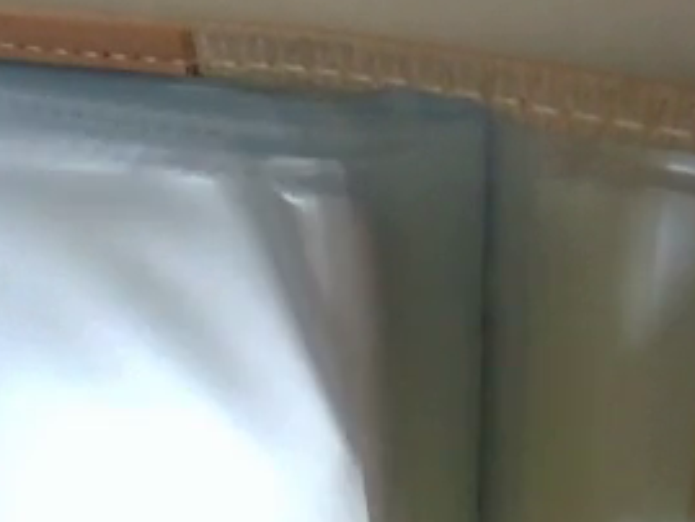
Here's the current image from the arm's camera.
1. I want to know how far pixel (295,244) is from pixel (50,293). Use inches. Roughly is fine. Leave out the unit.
1
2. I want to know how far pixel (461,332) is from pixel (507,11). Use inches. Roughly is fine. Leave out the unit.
1
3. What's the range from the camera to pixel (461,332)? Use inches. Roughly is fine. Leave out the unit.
3
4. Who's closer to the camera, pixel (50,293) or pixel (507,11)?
pixel (507,11)
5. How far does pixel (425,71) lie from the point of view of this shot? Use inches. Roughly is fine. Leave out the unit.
3
